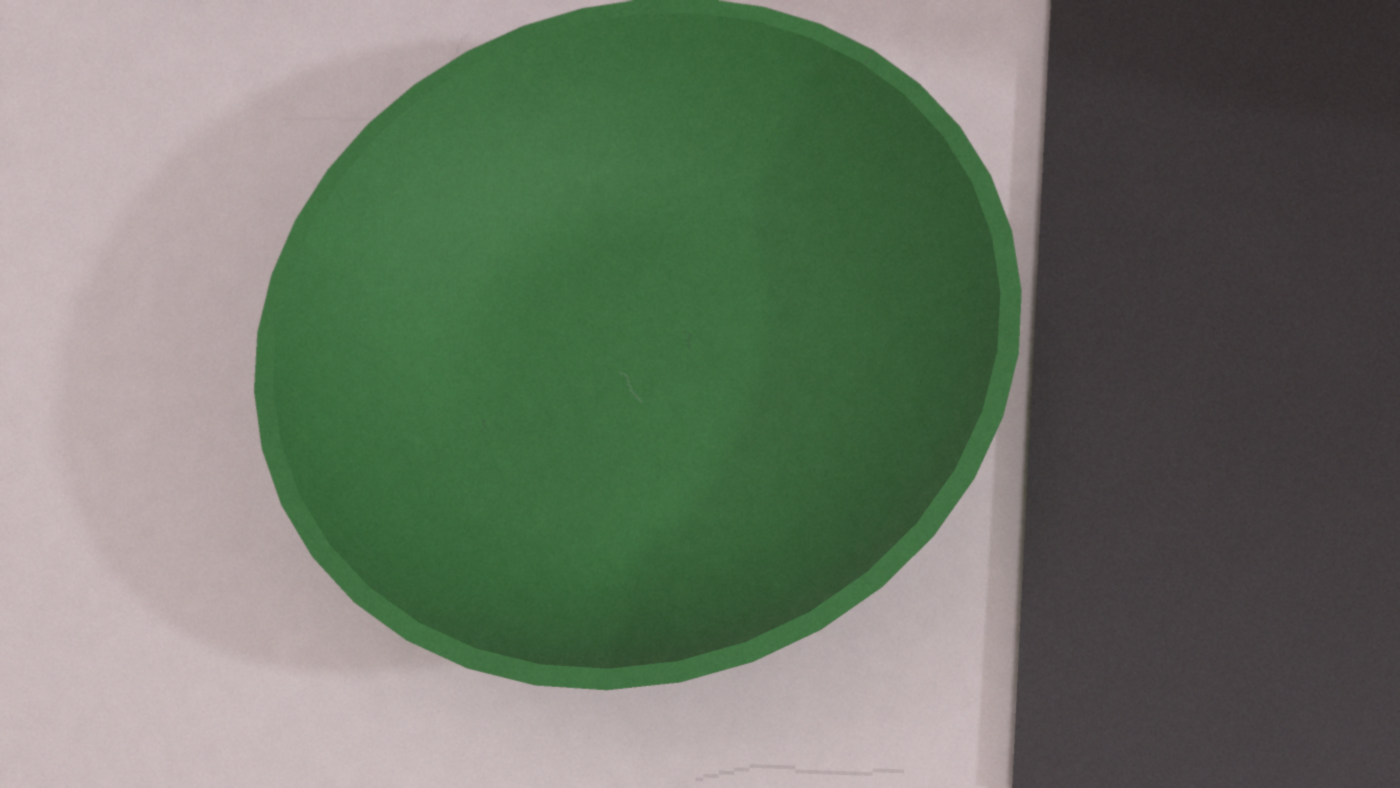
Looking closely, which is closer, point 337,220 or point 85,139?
point 337,220

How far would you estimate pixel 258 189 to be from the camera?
0.32 m

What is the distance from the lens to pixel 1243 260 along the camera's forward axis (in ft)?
0.92

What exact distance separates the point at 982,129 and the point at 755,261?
4.5 cm

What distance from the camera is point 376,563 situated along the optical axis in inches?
10.35

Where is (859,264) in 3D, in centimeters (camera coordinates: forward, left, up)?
(28.7, -2.5, 2.0)

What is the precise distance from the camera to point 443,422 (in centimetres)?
28.8

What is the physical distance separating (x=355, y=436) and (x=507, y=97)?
61mm

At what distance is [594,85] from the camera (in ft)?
0.98

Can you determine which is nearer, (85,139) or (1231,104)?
(1231,104)

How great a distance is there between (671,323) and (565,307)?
0.02m

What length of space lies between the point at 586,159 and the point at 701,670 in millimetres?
98

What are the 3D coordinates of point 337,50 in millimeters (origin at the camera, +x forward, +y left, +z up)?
(332, 66, 62)

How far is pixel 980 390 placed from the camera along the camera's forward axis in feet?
0.84

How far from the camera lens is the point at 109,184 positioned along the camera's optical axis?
32.7cm

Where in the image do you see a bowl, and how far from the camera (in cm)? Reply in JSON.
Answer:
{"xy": [637, 343], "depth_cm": 29.0}

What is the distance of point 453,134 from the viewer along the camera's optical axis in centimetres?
29.6
